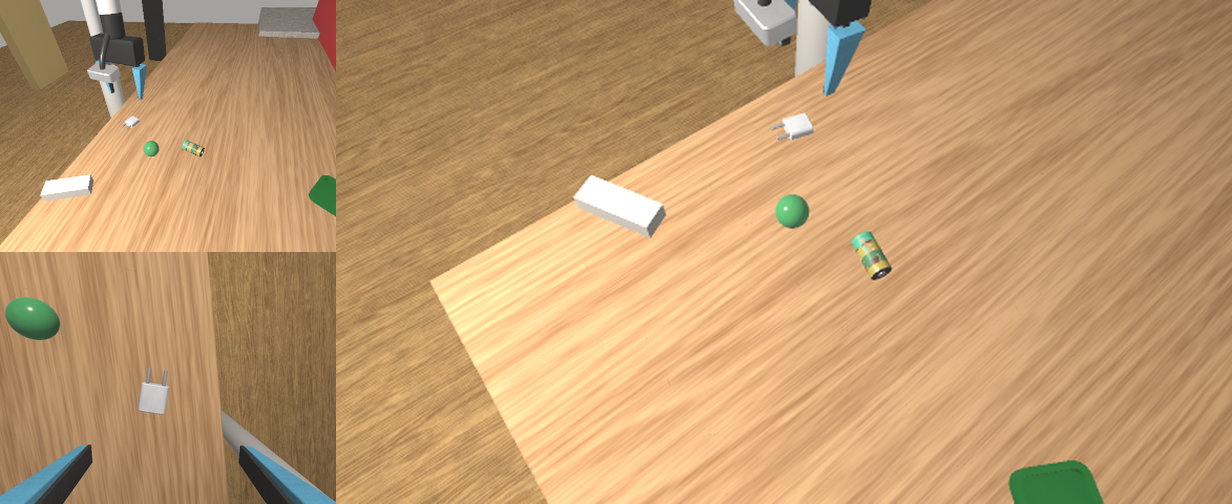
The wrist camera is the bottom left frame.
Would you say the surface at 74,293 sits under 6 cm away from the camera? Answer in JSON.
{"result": false}
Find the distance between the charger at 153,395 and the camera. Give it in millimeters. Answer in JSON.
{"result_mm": 157}
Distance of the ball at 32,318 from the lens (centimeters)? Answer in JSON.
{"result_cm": 12.7}
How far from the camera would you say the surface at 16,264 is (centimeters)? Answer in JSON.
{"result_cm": 15.6}
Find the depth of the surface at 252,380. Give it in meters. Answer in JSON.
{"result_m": 1.054}
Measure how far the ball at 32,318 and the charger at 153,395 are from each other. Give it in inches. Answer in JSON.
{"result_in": 5.2}
